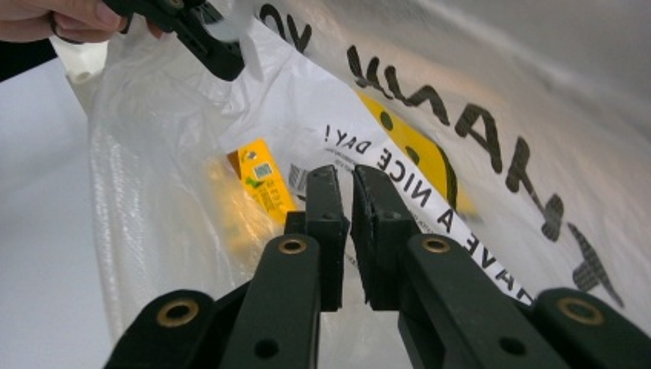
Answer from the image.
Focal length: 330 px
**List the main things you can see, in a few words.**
plastic bag, printed package, gripper jaws, a hand

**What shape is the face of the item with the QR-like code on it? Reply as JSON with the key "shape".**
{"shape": "rectangle"}

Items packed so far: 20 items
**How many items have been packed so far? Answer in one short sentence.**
20 items have been packed so far.

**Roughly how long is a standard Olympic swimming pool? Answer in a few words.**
50 metres

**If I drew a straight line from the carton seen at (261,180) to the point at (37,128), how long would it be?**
About 0.427 m

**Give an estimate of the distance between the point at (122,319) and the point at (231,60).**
About 0.218 m

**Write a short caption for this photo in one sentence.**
A gripper reaches toward a translucent plastic bag with bold black lettering.

